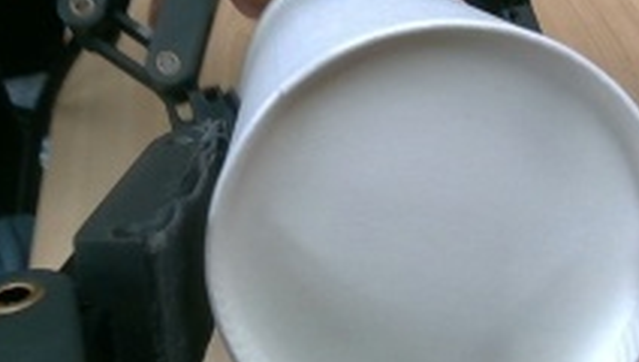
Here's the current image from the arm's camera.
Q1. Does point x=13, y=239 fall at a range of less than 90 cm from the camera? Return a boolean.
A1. True

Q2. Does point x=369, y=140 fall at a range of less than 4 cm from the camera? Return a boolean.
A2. False

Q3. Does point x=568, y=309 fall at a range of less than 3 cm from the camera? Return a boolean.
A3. False

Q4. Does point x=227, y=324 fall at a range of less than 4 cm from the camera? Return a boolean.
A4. False

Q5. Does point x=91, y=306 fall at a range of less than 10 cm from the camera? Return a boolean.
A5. True

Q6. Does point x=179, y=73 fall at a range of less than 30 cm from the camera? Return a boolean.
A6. True

